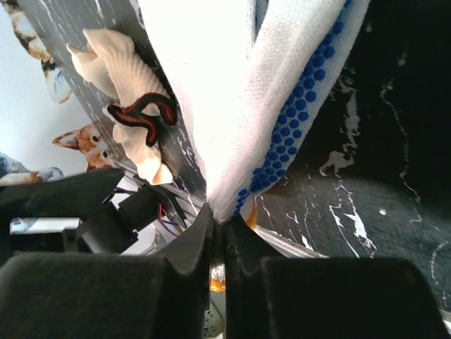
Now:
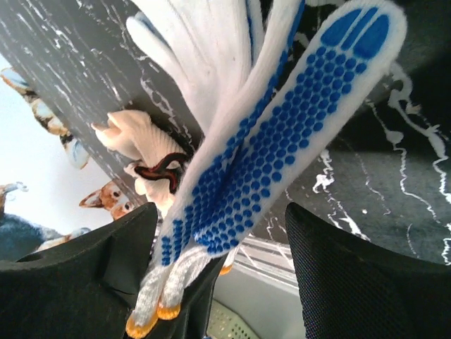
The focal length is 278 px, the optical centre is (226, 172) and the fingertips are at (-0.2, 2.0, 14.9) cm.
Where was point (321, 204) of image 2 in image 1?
[325, 191]
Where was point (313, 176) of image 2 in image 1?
[326, 152]
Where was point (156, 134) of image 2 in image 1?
[137, 67]
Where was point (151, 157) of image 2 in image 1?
[126, 94]
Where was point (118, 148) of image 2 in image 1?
[92, 79]
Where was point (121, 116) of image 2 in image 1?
[98, 36]
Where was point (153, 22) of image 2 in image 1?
out of view
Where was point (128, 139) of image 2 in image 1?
[103, 67]
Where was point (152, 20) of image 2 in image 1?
out of view
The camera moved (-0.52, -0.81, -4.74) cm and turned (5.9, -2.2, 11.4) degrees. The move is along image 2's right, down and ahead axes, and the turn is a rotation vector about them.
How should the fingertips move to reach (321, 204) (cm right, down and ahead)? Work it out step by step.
In image 1: (325, 191)
Lens distortion: small
Without the rotation = (325, 191) rotated by (-5.9, 2.2, -11.4) degrees = (343, 199)
Parallax in x = 343 − 321 = 22 px
Pixels from centre = 343 − 226 = 117 px
Depth = (focal length × move right − pixels from centre × move ahead) / parallax = (278 × (-0.52) − 117 × (-4.74)) / 22 = (-144.56 − (-554.58)) / 22 = 410.02 / 22 = 18.6 cm
Right of the camera = (x − centre x) × depth / focal length = (321 − 226) × 18.6 / 278 = 6.4 cm
Down from the camera = (y − centre y) × depth / focal length = (204 − 172) × 18.6 / 278 = 2.1 cm
From the fingertips = (right, down, depth) − fingertips = (6.4, 2.1, 18.6) − (-0.2, 2.0, 14.9) = (6.6, 0.1, 3.7) cm
Would the fingertips close on that exact spot? no
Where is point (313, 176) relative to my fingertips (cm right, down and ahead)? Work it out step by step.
In image 1: (326, 152)
Lens distortion: small
Without the rotation = (326, 152) rotated by (-5.9, 2.2, -11.4) degrees = (334, 160)
Parallax in x = 334 − 313 = 21 px
Pixels from centre = 334 − 226 = 108 px
Depth = (focal length × move right − pixels from centre × move ahead) / parallax = (278 × (-0.52) − 108 × (-4.74)) / 21 = (-144.56 − (-511.92)) / 21 = 367.36 / 21 = 17.5 cm
Right of the camera = (x − centre x) × depth / focal length = (313 − 226) × 17.5 / 278 = 5.5 cm
Down from the camera = (y − centre y) × depth / focal length = (176 − 172) × 17.5 / 278 = 0.3 cm
From the fingertips = (right, down, depth) − fingertips = (5.5, 0.3, 17.5) − (-0.2, 2.0, 14.9) = (5.7, -1.7, 2.6) cm
Would the fingertips close on that exact spot? no
